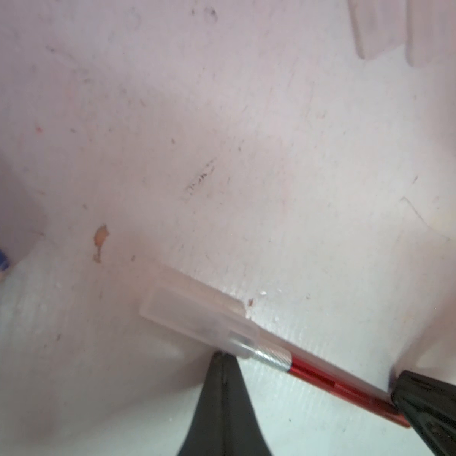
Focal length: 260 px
open gripper how much for the translucent whitish protective cap located at [186, 309]? Answer in centimeters. Roughly 1.7 centimeters.
What's the depth of the translucent whitish protective cap located at [186, 309] in this frame? Answer in centimeters. Roughly 8.7 centimeters.
